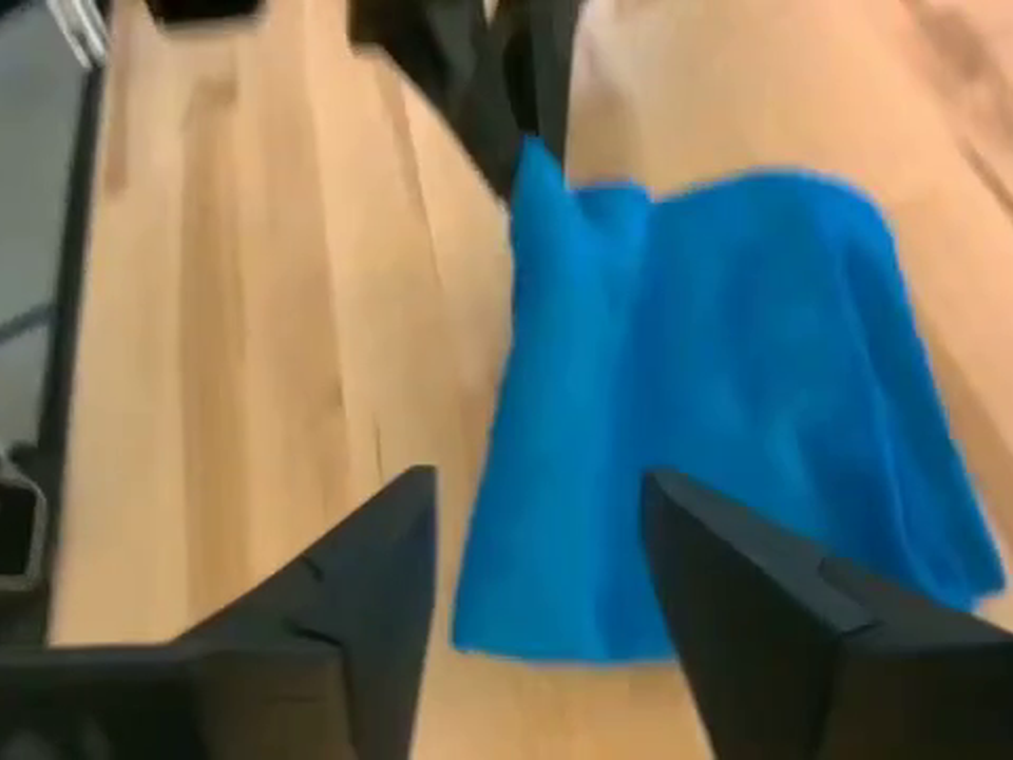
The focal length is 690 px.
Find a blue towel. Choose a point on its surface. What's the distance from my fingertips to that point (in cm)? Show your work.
Where the fingertips would meet: at (559, 498), depth ≈ 10.9 cm
Blue towel: at (716, 357), depth ≈ 20.9 cm
Ahead = object depth − fingertip depth = 20.9 − 10.9 = 10.0 cm
Right of the fingertips ≈ 5.8 cm
Down from the fingertips ≈ -2.6 cm
Distance = √(ahead² + right² + down²) = √(10.0² + 5.8² + (-2.6)²) = 11.8 cm
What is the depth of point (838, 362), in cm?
19.1
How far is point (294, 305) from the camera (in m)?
0.287
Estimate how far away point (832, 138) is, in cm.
22.9
